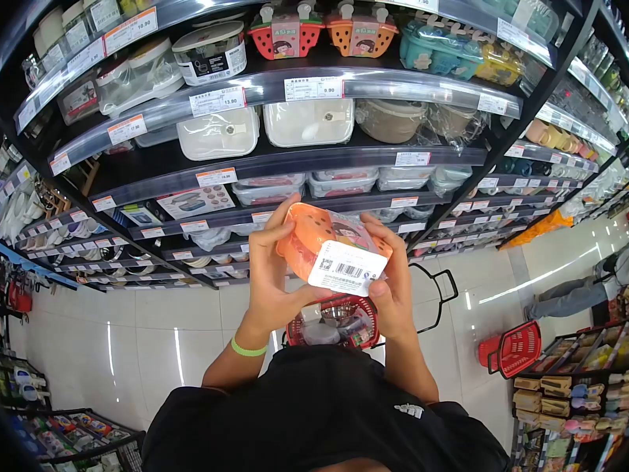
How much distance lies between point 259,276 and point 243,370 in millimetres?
195

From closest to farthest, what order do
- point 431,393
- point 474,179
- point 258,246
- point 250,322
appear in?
point 258,246
point 250,322
point 431,393
point 474,179

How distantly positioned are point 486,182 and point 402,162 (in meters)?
0.41

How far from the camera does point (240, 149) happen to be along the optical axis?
1.592 ft

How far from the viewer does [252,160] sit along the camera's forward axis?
19.48 inches

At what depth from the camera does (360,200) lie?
75.8 centimetres

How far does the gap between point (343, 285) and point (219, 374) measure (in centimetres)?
28.1

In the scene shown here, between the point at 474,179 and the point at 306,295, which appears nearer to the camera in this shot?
the point at 306,295

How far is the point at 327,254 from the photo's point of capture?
0.723ft

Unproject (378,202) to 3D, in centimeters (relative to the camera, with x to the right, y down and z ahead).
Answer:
(20.4, -10.7, 75.6)

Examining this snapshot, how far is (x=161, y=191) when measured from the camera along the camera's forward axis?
21.63 inches

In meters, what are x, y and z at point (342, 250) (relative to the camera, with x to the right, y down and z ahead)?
(0.025, 0.013, 0.221)

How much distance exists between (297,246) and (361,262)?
6.5 cm

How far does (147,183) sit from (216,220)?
0.834ft

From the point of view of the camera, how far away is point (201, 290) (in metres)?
1.46

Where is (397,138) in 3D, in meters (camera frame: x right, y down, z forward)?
(0.191, -0.226, 0.505)

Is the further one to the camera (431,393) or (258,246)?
(431,393)

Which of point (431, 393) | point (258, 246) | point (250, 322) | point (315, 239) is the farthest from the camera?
point (431, 393)

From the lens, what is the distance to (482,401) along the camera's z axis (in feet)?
3.88

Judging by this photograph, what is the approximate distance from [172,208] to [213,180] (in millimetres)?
234

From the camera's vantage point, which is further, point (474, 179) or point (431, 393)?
point (474, 179)

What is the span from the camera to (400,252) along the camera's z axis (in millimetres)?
271

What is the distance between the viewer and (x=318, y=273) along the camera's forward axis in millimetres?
226
